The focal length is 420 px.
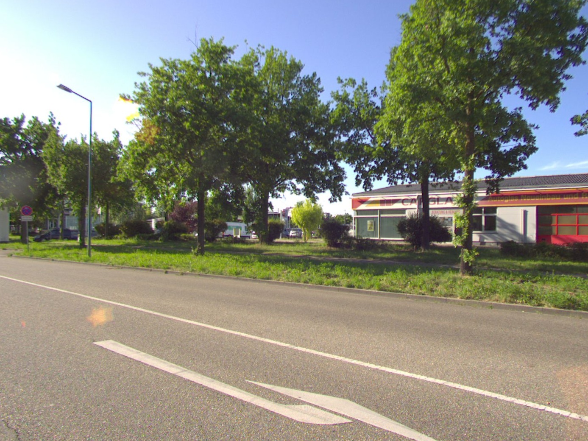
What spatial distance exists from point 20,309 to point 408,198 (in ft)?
96.7

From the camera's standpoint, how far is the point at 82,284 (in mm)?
12641

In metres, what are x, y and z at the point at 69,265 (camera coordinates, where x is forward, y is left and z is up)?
(20.58, 10.72, -2.11)

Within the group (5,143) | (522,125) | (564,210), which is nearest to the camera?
(522,125)

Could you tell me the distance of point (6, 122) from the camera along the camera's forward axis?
113ft

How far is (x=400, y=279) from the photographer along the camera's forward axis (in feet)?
38.6

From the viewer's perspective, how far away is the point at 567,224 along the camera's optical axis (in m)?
26.9

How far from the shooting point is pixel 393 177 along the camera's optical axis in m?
24.1

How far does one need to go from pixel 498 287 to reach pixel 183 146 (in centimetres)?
1203

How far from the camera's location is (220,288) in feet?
39.2

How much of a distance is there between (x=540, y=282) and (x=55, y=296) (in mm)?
11493

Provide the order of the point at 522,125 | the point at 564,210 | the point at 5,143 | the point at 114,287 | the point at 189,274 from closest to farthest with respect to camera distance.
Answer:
the point at 522,125 < the point at 114,287 < the point at 189,274 < the point at 564,210 < the point at 5,143

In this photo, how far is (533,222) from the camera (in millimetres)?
27966

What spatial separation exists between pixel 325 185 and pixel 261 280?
1360 centimetres

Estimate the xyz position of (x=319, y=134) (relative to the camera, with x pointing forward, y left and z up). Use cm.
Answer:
(2638, -165, 523)

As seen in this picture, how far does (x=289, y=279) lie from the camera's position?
1315 cm

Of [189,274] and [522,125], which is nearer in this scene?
[522,125]

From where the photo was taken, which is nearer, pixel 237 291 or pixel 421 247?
pixel 237 291

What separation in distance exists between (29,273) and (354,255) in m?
14.3

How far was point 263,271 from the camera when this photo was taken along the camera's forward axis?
48.3ft

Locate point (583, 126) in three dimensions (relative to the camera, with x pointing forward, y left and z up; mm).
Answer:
(16741, -11705, 3699)

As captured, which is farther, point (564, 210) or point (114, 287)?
point (564, 210)

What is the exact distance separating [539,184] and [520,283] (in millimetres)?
20476
